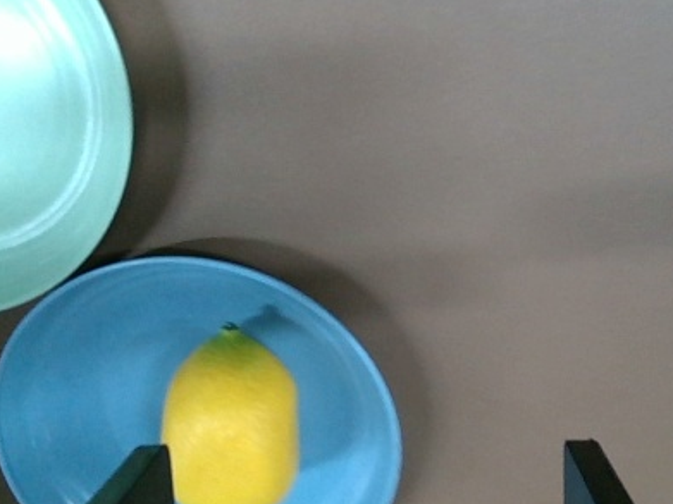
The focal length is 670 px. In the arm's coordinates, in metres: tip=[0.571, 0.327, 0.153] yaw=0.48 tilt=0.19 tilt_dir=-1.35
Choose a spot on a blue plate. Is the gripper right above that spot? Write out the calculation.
Blue plate: pixel (66, 379)
Where the gripper would land: (403, 241)
Error right in the picture ≈ -0.167 m
Error up in the picture ≈ -0.069 m
Picture right, in the arm's axes = (cos(yaw), sin(yaw)) = (cos(0.48), sin(0.48)) = (0.887, 0.462)
Picture up, in the arm's axes = (-sin(yaw), cos(yaw)) = (-0.462, 0.887)
Move = error right × picture right + error up × picture up = -0.167 × (0.887, 0.462) + (-0.069) × (-0.462, 0.887) = (-0.116, -0.138) m
Target = tip + move = (0.571, 0.327) + (-0.116, -0.138) = (0.455, 0.189) m
Length of the move = √((-0.116)² + (-0.138)²) = 0.180 m
Lined up (within 0.02 m)? 0.180 ≥ 0.02, so no
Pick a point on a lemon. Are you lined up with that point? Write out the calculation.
Lemon: pixel (229, 429)
Where the gripper would land: (403, 241)
Error right in the picture ≈ -0.072 m
Error up in the picture ≈ -0.066 m
Picture right, in the arm's axes = (cos(yaw), sin(yaw)) = (cos(0.48), sin(0.48)) = (0.887, 0.462)
Picture up, in the arm's axes = (-sin(yaw), cos(yaw)) = (-0.462, 0.887)
Move = error right × picture right + error up × picture up = -0.072 × (0.887, 0.462) + (-0.066) × (-0.462, 0.887) = (-0.033, -0.092) m
Target = tip + move = (0.571, 0.327) + (-0.033, -0.092) = (0.538, 0.235) m
Length of the move = √((-0.033)² + (-0.092)²) = 0.098 m
Lined up (within 0.02 m)? 0.098 ≥ 0.02, so no
